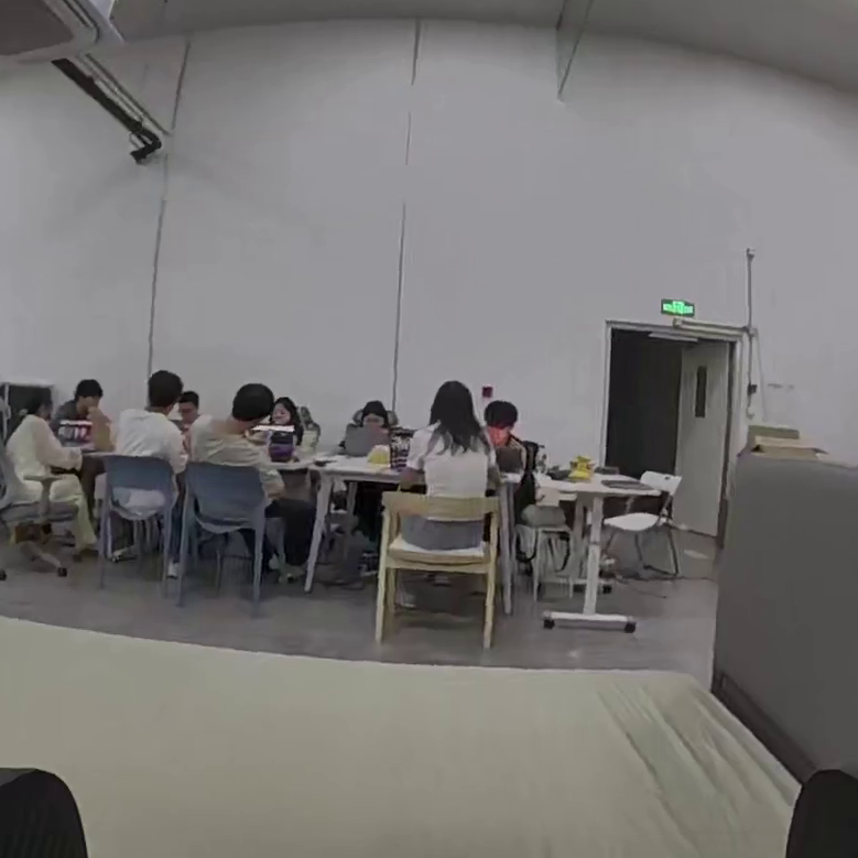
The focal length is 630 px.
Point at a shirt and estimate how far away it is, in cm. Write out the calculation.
Location: (217, 444)
Edge pixels: (192, 431), (281, 476)
Size in the image = √((281 - 192)² + (476 - 431)²) = 100 px
Real size ≈ 51.8 cm
Depth = focal length · real size / size in the image = 630 · 51.8 / 100 = 326.3 cm
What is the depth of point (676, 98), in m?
5.685
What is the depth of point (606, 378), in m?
6.007
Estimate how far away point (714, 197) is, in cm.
580.3
